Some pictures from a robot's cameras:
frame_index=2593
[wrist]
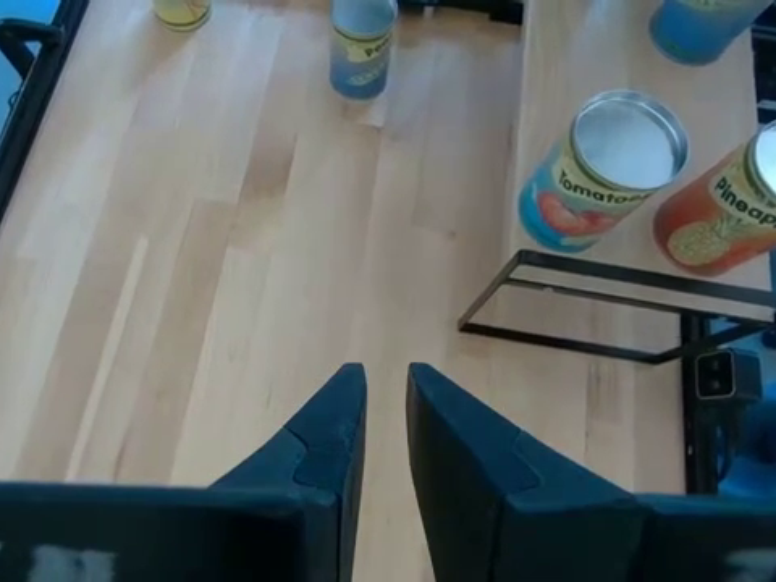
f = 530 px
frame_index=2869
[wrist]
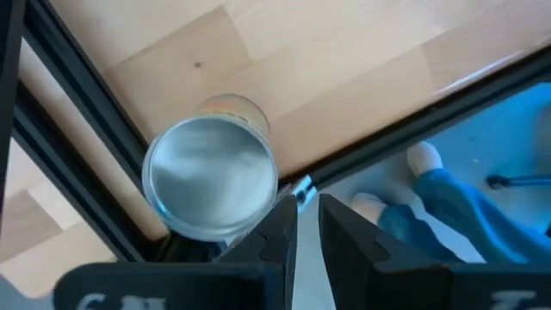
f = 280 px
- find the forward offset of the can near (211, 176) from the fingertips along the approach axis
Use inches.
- Approximately 1.8 inches
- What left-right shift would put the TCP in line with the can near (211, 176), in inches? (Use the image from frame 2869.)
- Left by 1.9 inches
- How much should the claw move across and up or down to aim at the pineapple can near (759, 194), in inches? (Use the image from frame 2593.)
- Right by 9.5 inches, up by 0.3 inches
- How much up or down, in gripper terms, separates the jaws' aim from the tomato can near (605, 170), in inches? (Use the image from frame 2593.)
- Up by 0.8 inches
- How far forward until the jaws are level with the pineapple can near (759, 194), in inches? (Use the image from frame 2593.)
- Approximately 8.4 inches
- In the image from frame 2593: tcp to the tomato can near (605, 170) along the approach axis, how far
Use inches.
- Approximately 8.5 inches
